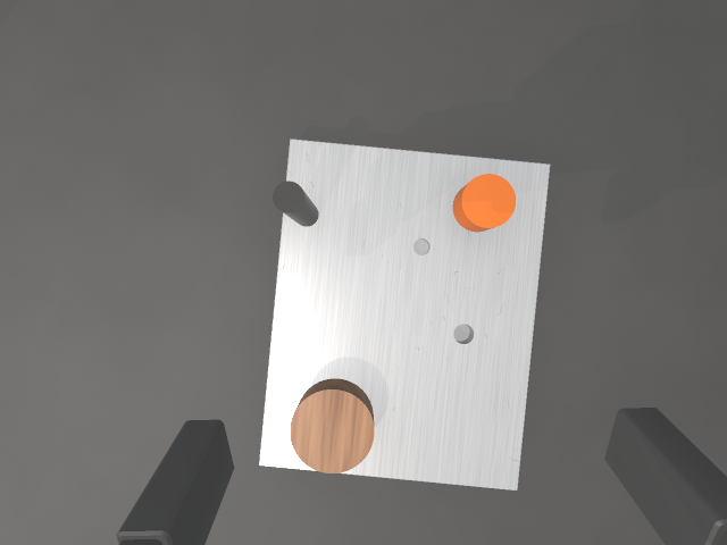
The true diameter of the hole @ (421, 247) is 8 mm.
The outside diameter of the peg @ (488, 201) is 24 mm.
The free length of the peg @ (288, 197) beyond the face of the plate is 44 mm.
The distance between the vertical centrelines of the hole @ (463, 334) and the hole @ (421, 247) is 48 mm.
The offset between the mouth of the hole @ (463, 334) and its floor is 7 mm.
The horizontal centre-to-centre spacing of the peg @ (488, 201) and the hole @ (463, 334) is 63 mm.
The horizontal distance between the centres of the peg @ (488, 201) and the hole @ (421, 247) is 34 mm.
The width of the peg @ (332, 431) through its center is 38 mm.
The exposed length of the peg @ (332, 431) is 16 mm.
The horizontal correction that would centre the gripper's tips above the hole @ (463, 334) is 38 mm.
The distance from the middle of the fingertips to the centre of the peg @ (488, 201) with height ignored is 86 mm.
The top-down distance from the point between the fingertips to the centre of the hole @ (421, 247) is 57 mm.
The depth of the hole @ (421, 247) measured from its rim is 3 mm.
